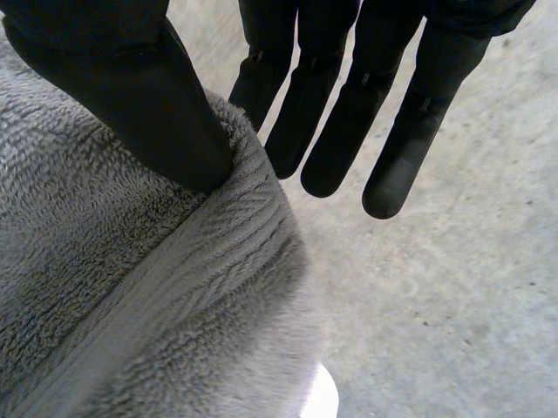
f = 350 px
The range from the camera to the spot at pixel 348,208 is 62.1 cm.
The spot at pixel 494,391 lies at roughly 58.0 cm from the camera.
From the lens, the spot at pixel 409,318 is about 61.4 cm away.
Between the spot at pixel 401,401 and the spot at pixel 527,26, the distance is 66.1 cm.
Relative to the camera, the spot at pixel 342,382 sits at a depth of 67.8 cm.
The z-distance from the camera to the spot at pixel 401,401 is 64.2 cm.
